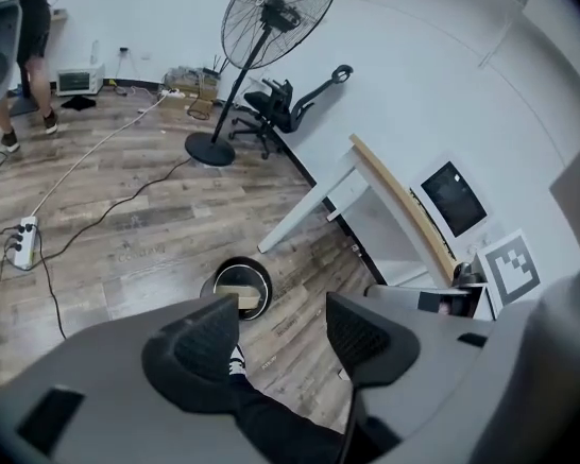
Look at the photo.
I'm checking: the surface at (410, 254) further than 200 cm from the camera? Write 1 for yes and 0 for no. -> 0
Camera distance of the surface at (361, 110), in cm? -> About 140.0 cm.
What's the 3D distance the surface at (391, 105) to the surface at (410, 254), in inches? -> About 60.0 in.
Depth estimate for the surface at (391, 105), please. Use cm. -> About 120.5 cm.
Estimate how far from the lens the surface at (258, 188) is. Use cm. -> About 134.4 cm.
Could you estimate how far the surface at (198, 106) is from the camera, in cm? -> About 142.8 cm.
